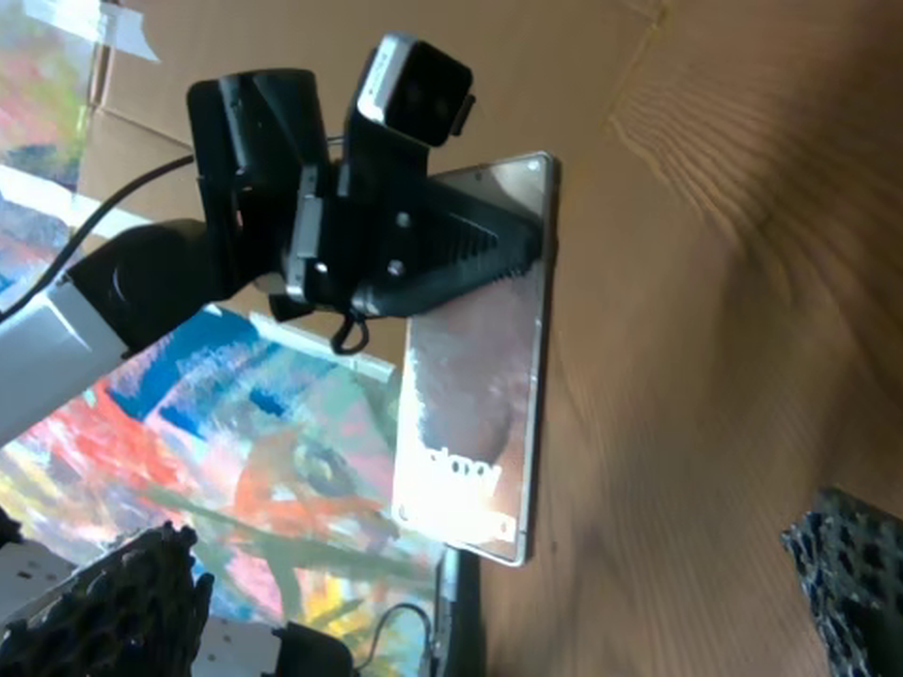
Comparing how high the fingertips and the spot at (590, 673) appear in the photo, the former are higher.
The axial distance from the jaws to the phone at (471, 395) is 15.2cm.
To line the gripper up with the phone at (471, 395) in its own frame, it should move 0.1cm left and 5.9cm down.
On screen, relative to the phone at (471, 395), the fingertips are lower.
